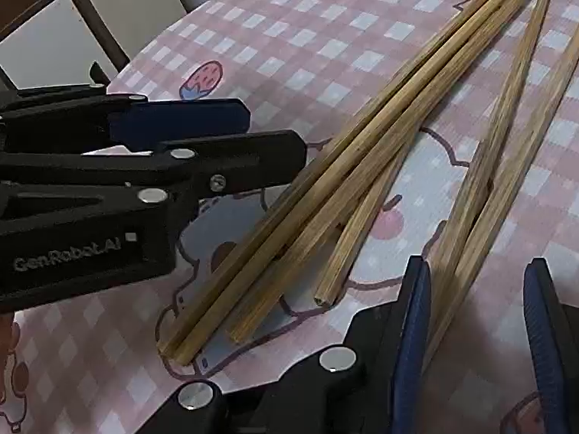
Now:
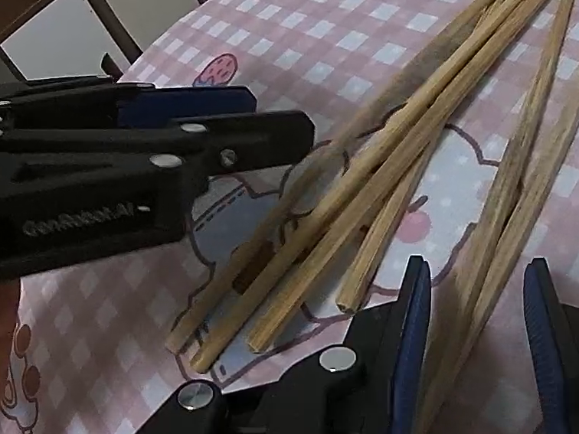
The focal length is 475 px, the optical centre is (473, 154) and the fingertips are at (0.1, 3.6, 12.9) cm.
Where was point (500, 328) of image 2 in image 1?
[469, 320]
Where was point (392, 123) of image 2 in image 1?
[369, 127]
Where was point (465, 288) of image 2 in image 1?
[436, 283]
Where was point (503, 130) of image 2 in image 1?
[474, 133]
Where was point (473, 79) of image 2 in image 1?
[447, 85]
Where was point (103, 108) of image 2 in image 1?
[95, 119]
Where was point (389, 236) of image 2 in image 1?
[364, 233]
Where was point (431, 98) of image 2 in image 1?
[406, 102]
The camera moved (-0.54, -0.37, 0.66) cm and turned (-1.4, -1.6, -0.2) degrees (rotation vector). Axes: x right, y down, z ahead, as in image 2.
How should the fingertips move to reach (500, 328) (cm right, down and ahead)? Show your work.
In image 1: (469, 320)
Lens distortion: small
Without the rotation = (469, 320) rotated by (1.4, 1.6, 0.2) degrees = (482, 307)
Shift in y = 307 - 328 = -21 px
Pixels from centre = 307 - 154 = 153 px
Depth = (focal length * move down - pixels from centre * move ahead) / shift = (475 * (-0.37) - 153 * 0.66) / (-21) = (-175.75 - 100.98) / (-21) = -276.73 / (-21) = 13.2 cm
Right of the camera ~ 0.8 cm
Down from the camera ~ 5.1 cm
From the fingertips = (right, down, depth) - fingertips = (0.8, 5.1, 13.2) - (0.1, 3.6, 12.9) = (0.7, 1.5, 0.3) cm
Between the fingers? maybe
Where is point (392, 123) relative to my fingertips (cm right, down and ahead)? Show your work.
In image 1: (369, 127)
Lens distortion: too large to triangulate
Depth by eye ~ 17.2 cm
Right of the camera = (x - centre x) * depth / focal length = (392 - 473) * 17.2 / 475 = -2.9 cm
Down from the camera = (y - centre y) * depth / focal length = (123 - 154) * 17.2 / 475 = -1.1 cm
From the fingertips = (right, down, depth) - fingertips = (-2.9, -1.1, 17.2) - (0.1, 3.6, 12.9) = (-3.0, -4.7, 4.3) cm
Between the fingers? no
